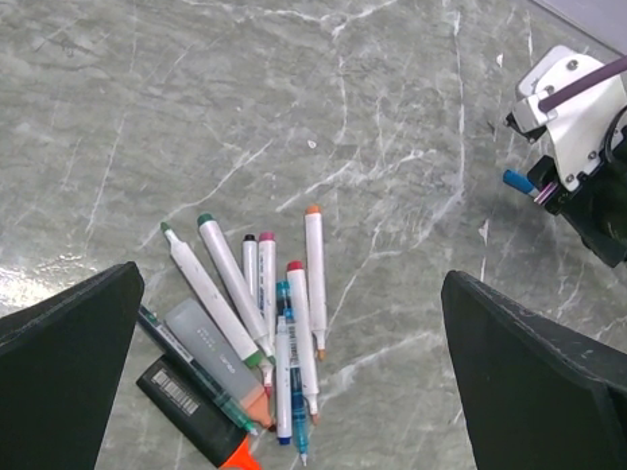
Distance from the spot at pixel (x=236, y=318) to the spot at pixel (x=95, y=373)?
(1) 36.1 cm
(2) 22.7 cm
2
Is the black highlighter at (x=193, y=406) more than 80 cm from where the picture was taken?
(1) Yes
(2) No
2
How much is the distance from the black highlighter at (x=193, y=406) to the spot at pixel (x=271, y=23)?
(1) 62.8 cm
(2) 30.6 cm
(3) 7.3 cm
(4) 14.9 cm
2
How far off is the spot at pixel (x=105, y=198) from whoever took this picture?
(1) 182.0 cm
(2) 34.8 cm
(3) 104.8 cm
(4) 60.4 cm
2
What is the distance between the spot at pixel (x=8, y=467) and the spot at pixel (x=368, y=300), measured point to point?
(1) 47.9 cm
(2) 68.9 cm
(3) 33.4 cm
3
From the camera's point of view, is the spot at pixel (x=236, y=318) or the spot at pixel (x=271, y=23) farther away?
(1) the spot at pixel (x=271, y=23)
(2) the spot at pixel (x=236, y=318)
1
How far back from the lens is the spot at pixel (x=8, y=467)?
(1) 4.8 cm
(2) 8.8 cm
2
